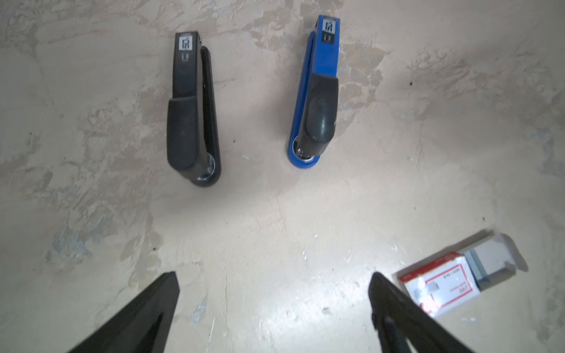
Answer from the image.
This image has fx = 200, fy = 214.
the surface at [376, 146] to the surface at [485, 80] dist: 6 inches.
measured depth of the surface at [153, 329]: 3 inches.
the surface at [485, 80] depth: 9 inches.
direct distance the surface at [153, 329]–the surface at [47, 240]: 9 inches.
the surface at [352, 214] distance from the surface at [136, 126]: 10 inches.
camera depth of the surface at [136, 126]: 9 inches.
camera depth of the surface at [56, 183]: 9 inches.
